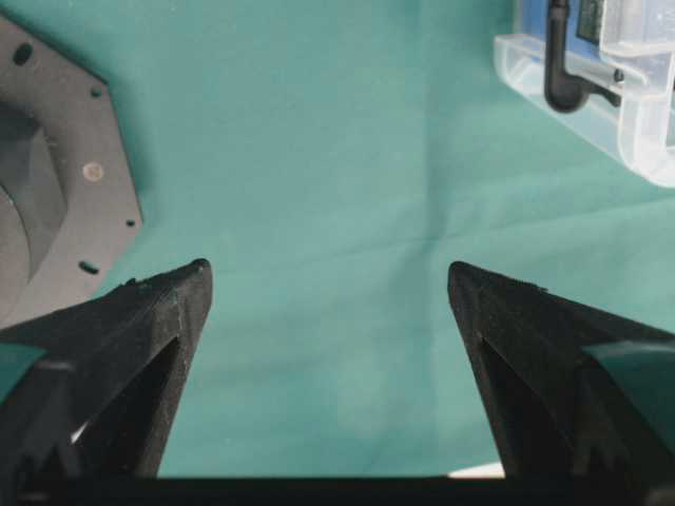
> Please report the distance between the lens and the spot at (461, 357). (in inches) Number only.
20.4
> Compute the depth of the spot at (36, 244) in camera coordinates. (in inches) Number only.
15.3
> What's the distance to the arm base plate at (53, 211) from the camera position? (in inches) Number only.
15.6
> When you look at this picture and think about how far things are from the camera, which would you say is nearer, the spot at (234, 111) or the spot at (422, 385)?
spot at (234, 111)
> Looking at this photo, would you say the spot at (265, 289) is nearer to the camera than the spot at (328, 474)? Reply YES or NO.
YES
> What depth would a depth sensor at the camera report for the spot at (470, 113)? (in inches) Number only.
16.9
